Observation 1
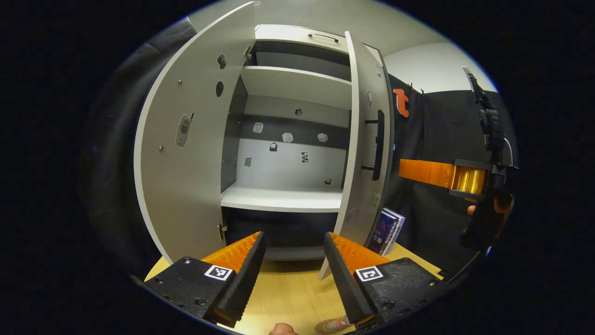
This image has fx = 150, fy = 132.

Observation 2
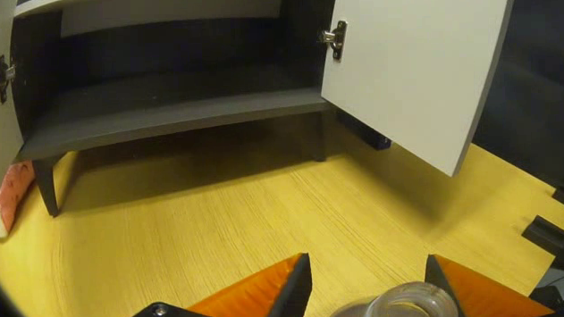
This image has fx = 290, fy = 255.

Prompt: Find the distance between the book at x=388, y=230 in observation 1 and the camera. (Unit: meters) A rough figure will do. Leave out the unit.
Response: 0.41

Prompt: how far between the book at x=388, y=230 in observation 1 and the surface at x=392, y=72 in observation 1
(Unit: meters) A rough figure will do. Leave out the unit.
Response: 1.29

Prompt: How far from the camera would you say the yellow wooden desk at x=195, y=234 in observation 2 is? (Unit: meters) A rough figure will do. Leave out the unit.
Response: 0.35

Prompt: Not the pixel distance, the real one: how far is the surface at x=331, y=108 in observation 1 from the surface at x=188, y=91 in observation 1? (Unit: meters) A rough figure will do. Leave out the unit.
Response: 0.63

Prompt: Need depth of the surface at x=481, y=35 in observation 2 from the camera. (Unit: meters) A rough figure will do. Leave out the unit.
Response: 0.17

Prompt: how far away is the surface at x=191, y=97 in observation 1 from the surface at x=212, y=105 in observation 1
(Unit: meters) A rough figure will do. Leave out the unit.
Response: 0.08

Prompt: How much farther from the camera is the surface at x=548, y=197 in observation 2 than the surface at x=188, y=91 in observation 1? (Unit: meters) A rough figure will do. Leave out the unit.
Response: 0.23

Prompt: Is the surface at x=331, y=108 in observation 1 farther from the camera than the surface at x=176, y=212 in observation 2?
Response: Yep

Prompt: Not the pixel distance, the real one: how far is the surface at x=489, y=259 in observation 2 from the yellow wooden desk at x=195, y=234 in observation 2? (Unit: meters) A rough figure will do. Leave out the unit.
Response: 0.38

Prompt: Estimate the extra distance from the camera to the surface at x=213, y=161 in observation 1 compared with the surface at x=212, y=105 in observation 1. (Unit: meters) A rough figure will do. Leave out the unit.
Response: 0.06

